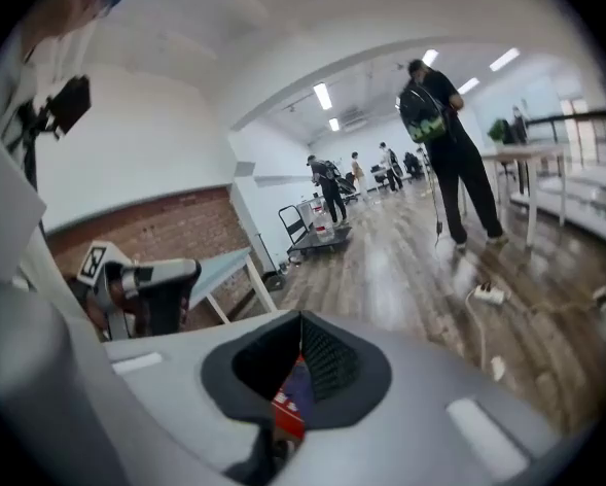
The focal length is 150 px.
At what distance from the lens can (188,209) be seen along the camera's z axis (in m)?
1.371

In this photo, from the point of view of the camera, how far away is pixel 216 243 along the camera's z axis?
1605 mm

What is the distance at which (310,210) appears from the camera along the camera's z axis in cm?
448.4

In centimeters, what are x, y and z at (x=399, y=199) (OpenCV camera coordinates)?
(242.2, -106.8, 343.0)

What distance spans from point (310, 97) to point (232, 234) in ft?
12.225

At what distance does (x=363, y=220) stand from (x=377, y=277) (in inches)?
74.63

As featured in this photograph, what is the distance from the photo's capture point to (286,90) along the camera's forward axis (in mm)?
1320

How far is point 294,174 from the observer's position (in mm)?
3840

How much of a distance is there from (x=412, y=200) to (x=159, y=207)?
4.205 meters

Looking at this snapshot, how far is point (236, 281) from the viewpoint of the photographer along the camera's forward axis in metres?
1.750

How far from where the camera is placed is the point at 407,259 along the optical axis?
138.8 centimetres

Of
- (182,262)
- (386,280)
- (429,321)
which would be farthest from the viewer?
(386,280)

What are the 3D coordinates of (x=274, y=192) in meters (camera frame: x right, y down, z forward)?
(-0.578, -1.019, 2.978)

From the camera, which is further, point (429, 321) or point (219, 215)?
point (219, 215)

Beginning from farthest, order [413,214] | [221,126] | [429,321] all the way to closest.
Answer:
1. [413,214]
2. [221,126]
3. [429,321]

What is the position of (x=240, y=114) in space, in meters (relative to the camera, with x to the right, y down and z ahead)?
(-0.812, -1.644, 1.550)

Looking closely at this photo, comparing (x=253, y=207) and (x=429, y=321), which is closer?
(x=429, y=321)

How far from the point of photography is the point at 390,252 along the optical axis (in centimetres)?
163.9

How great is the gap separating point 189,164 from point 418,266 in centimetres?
251.6

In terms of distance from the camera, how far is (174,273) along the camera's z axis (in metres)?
0.160

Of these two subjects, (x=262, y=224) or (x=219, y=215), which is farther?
(x=262, y=224)

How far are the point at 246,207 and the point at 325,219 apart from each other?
1095mm

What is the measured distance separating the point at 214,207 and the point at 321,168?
229.2 centimetres
